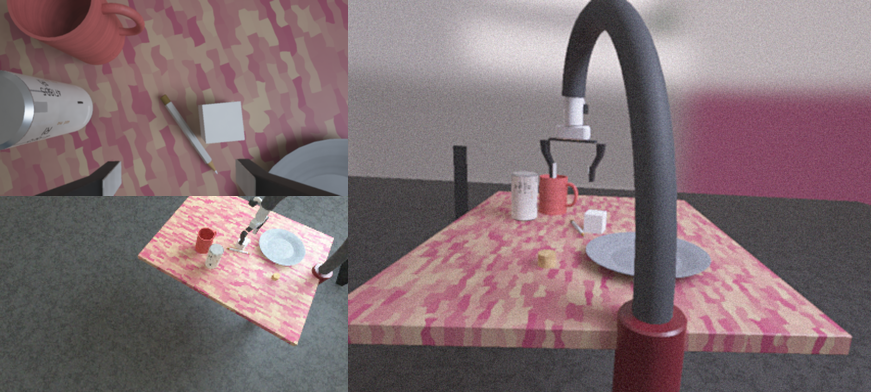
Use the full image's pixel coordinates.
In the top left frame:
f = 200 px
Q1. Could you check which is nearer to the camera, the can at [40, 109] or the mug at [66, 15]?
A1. can

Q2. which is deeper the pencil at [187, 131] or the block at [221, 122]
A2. pencil

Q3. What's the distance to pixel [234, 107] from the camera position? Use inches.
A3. 9.1

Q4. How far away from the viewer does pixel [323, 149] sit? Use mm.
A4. 254

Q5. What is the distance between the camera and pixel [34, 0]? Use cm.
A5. 20.6

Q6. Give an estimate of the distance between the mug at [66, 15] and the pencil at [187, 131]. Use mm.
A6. 223

